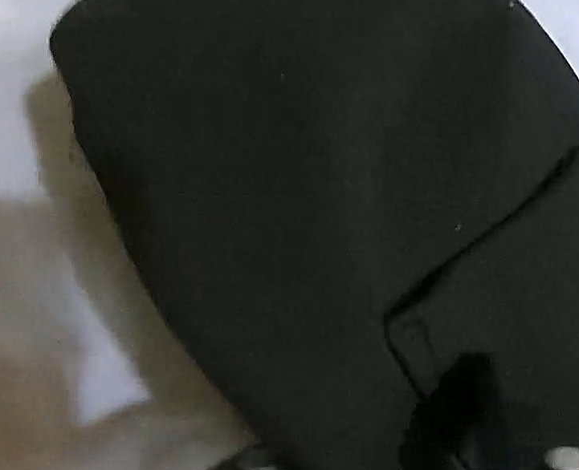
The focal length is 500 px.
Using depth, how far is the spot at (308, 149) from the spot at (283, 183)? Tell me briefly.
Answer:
~1.0 cm
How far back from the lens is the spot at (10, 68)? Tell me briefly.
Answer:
Roughly 14.6 cm.
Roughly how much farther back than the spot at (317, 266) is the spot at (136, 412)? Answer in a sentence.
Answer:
It's 3.1 cm farther away.
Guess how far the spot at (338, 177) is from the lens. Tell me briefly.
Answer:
Approximately 11.1 cm.
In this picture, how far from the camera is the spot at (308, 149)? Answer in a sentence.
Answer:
The depth is 11.0 cm.
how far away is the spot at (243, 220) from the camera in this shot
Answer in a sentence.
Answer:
It's about 10.5 cm away.
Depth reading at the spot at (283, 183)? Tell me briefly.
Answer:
10.8 cm.
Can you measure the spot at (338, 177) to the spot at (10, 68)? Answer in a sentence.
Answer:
It's about 12.5 cm.
